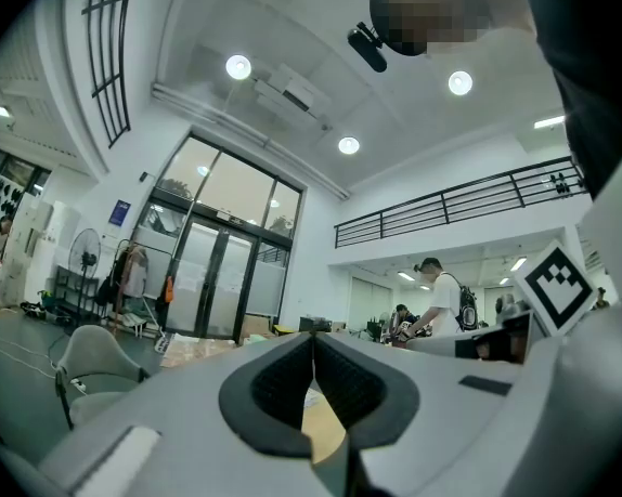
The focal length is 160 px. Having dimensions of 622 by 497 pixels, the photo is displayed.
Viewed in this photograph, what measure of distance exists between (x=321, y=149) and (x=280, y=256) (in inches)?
127.32

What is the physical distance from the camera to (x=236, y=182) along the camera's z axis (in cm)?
350.1

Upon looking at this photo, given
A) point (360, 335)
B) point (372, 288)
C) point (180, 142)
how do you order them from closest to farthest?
point (180, 142) < point (360, 335) < point (372, 288)

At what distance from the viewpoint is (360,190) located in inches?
182.43

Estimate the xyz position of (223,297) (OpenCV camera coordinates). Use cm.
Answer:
(-171.1, 95.3, 290.6)

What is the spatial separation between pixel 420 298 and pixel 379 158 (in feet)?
17.349

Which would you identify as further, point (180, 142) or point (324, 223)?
point (324, 223)

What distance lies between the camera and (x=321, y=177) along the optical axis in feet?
14.054

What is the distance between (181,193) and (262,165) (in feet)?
6.675

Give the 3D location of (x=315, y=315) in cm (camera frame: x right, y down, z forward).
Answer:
(12.4, 168.2, 389.9)

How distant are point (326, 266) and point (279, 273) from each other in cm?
132.0

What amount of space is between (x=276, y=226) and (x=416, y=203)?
325.7 centimetres

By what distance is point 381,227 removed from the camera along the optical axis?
353.9 cm

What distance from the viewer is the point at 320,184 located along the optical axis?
4706mm

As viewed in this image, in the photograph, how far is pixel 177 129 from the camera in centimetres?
241.6

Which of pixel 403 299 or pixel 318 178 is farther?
pixel 403 299

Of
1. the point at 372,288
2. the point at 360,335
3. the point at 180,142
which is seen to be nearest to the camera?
the point at 180,142

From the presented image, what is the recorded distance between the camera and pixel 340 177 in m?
4.983

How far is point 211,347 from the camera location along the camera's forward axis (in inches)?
89.58

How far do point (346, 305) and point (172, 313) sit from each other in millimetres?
4251

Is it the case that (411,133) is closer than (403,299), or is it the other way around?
(411,133)

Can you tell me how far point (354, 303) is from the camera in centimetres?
484.3

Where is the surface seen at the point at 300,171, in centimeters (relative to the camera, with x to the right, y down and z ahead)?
(-28.0, -212.7, 428.4)
